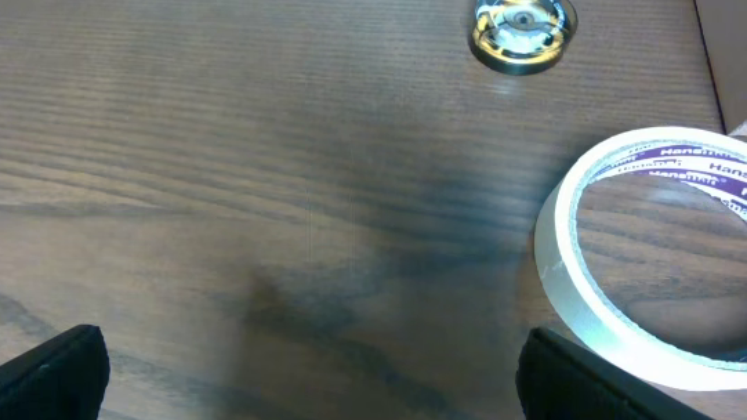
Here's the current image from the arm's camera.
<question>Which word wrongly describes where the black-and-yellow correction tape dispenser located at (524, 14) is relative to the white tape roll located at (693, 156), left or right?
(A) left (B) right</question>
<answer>(B) right</answer>
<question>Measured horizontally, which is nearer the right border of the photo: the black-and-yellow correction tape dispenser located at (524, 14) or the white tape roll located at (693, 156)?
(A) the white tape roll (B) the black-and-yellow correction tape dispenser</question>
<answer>(A) the white tape roll</answer>
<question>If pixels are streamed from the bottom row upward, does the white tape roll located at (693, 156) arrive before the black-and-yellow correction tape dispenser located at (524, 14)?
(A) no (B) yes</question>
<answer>(B) yes</answer>
